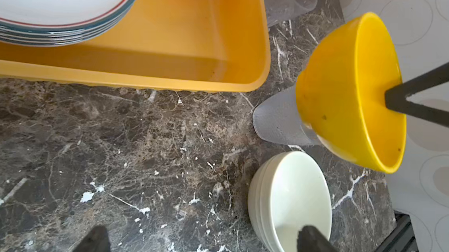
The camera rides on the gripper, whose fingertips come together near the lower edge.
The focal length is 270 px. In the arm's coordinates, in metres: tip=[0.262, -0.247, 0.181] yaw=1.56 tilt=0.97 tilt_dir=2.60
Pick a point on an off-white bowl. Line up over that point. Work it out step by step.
Off-white bowl: pixel (290, 200)
Spot straight below the gripper: (77, 211)
Offset right in the image ≈ 0.259 m
Offset up in the image ≈ 0.001 m
Image right, in the arm's axes = (cos(yaw), sin(yaw)) = (cos(1.56), sin(1.56)) = (0.011, 1.000)
Image up, in the arm's axes = (-sin(yaw), cos(yaw)) = (-1.000, 0.011)
Move = offset right × image right + offset up × image up = 0.259 × (0.011, 1.000) + 0.001 × (-1.000, 0.011) = (0.002, 0.259) m
New position = tip + move = (0.262, -0.247) + (0.002, 0.259) = (0.264, 0.012) m
Length of the move = √(0.002² + 0.259²) = 0.259 m
Lined up before the move (within 0.02 m)? 0.259 ≥ 0.02, so no
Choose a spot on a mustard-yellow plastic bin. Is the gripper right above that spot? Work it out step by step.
Mustard-yellow plastic bin: pixel (189, 39)
Spot straight below the gripper: (77, 211)
Offset right in the image ≈ 0.104 m
Offset up in the image ≈ 0.180 m
Image right, in the arm's axes = (cos(yaw), sin(yaw)) = (cos(1.56), sin(1.56)) = (0.011, 1.000)
Image up, in the arm's axes = (-sin(yaw), cos(yaw)) = (-1.000, 0.011)
Move = offset right × image right + offset up × image up = 0.104 × (0.011, 1.000) + 0.180 × (-1.000, 0.011) = (-0.179, 0.106) m
New position = tip + move = (0.262, -0.247) + (-0.179, 0.106) = (0.083, -0.141) m
Length of the move = √((-0.179)² + 0.106²) = 0.208 m
Lined up (within 0.02 m)? 0.208 ≥ 0.02, so no
